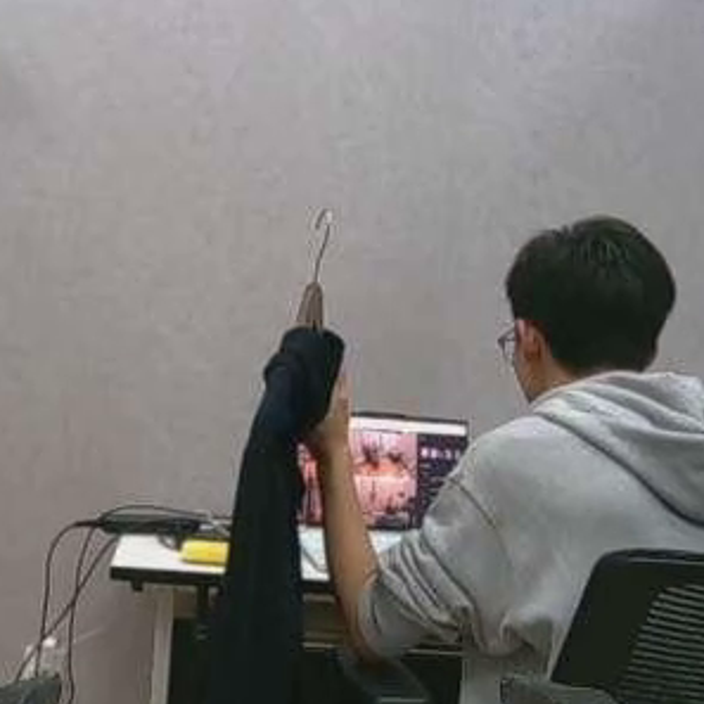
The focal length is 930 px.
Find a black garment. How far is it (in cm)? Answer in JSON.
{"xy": [257, 626], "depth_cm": 98.2}
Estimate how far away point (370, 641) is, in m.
1.102
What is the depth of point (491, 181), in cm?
191.4
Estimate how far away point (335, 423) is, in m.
1.099
